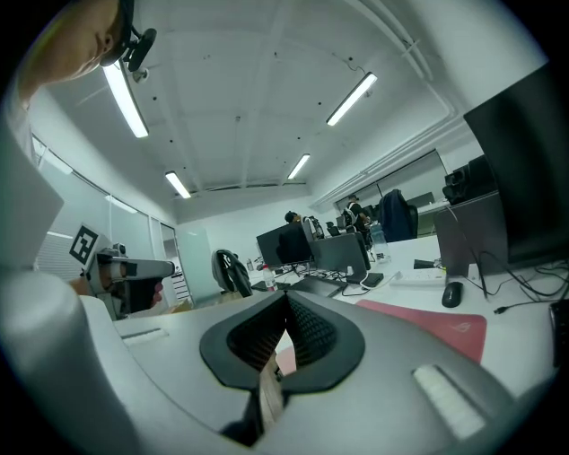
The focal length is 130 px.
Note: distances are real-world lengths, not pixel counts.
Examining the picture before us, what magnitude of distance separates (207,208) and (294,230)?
3.99 m

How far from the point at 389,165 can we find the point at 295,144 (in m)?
2.46

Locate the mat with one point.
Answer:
(436, 326)

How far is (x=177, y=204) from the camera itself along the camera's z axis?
146.81 inches

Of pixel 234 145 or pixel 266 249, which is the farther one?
pixel 234 145

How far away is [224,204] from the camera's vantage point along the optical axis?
14.127 feet

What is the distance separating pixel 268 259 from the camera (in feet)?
4.53

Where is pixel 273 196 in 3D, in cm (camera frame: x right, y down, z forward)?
(-42.3, -115.4, 499.8)

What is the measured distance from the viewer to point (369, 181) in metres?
3.29

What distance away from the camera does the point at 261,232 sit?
4.47 meters

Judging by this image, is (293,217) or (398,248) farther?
(293,217)

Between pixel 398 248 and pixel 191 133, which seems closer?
pixel 398 248

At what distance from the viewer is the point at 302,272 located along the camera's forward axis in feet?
3.84

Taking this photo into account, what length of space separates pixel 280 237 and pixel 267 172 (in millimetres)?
3851

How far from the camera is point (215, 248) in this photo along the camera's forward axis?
3862 mm

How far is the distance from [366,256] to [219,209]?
4.45 meters

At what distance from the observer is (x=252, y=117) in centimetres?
204.3

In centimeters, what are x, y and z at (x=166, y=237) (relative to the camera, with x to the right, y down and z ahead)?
(-312.8, 27.4, 291.4)
